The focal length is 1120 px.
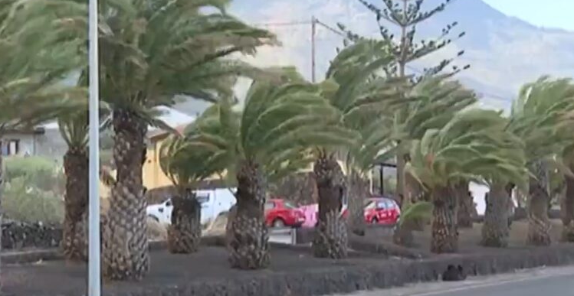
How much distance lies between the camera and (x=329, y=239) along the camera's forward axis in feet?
102

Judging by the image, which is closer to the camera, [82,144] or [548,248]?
[82,144]

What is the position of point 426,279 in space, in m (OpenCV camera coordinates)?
(4.02, 3.80, 32.39)

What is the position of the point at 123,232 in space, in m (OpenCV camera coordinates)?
(-3.30, 1.72, 22.75)

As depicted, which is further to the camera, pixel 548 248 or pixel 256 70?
pixel 548 248

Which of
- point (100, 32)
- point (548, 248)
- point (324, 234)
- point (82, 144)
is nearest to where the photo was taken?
point (100, 32)

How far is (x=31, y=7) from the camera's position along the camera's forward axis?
18574mm

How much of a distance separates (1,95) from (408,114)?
21229mm

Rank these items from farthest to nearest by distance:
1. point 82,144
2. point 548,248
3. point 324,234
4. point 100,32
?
point 548,248
point 324,234
point 82,144
point 100,32

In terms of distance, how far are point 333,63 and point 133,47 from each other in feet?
36.4

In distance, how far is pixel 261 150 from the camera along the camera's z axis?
26849mm

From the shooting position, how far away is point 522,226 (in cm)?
5487

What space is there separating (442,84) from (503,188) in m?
4.41

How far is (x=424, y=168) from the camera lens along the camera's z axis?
117ft

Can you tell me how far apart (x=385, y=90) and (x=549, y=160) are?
13.3 m

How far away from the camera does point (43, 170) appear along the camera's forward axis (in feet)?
134

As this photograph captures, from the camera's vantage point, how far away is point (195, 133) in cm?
2896

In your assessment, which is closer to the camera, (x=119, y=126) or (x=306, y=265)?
(x=119, y=126)

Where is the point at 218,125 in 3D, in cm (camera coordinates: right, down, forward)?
(-174, -58, 2830)

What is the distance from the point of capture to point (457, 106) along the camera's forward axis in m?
38.8

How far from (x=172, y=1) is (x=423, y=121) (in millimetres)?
17071

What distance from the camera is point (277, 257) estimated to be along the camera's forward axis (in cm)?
3039

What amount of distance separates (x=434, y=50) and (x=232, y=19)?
101ft
